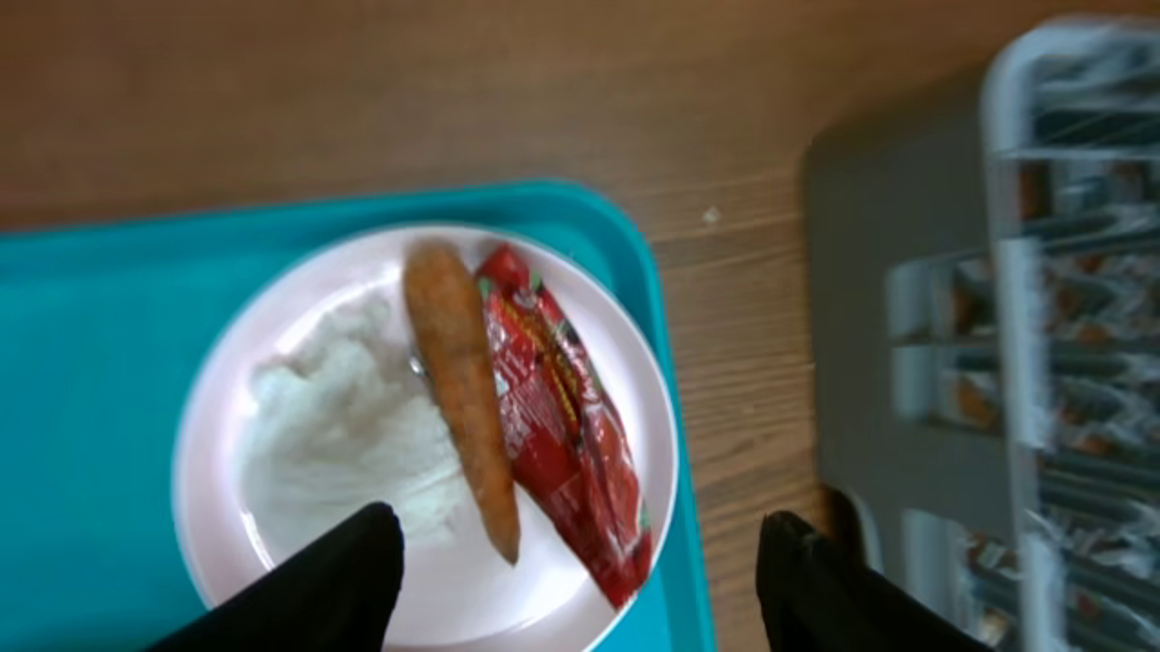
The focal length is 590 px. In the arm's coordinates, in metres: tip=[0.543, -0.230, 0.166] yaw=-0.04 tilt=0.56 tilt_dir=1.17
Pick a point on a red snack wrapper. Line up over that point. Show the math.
Red snack wrapper: pixel (566, 441)
Spot straight below the gripper: (502, 436)
Error right in the picture ≈ 0.024 m
Error up in the picture ≈ -0.002 m
Picture right, in the arm's axes = (cos(yaw), sin(yaw)) = (cos(-0.04), sin(-0.04)) = (0.999, -0.040)
Picture up, in the arm's axes = (-sin(yaw), cos(yaw)) = (0.040, 0.999)
Move = error right * picture right + error up * picture up = 0.024 * (0.999, -0.040) + (-0.002) * (0.040, 0.999) = (0.024, -0.003) m
New position = tip + move = (0.543, -0.230) + (0.024, -0.003) = (0.567, -0.233) m
Distance to move = sqrt(0.024^2 + (-0.003)^2) = 0.024 m
Lined up already (within 0.02 m)? 0.024 >= 0.02, so no
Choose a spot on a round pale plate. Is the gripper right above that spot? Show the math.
Round pale plate: pixel (477, 605)
Spot straight below the gripper: (502, 436)
Error right in the picture ≈ -0.007 m
Error up in the picture ≈ -0.073 m
Picture right, in the arm's axes = (cos(yaw), sin(yaw)) = (cos(-0.04), sin(-0.04)) = (0.999, -0.040)
Picture up, in the arm's axes = (-sin(yaw), cos(yaw)) = (0.040, 0.999)
Move = error right * picture right + error up * picture up = -0.007 * (0.999, -0.040) + (-0.073) * (0.040, 0.999) = (-0.010, -0.073) m
New position = tip + move = (0.543, -0.230) + (-0.010, -0.073) = (0.533, -0.303) m
Distance to move = sqrt((-0.010)^2 + (-0.073)^2) = 0.074 m
Lined up (within 0.02 m)? 0.074 >= 0.02, so no
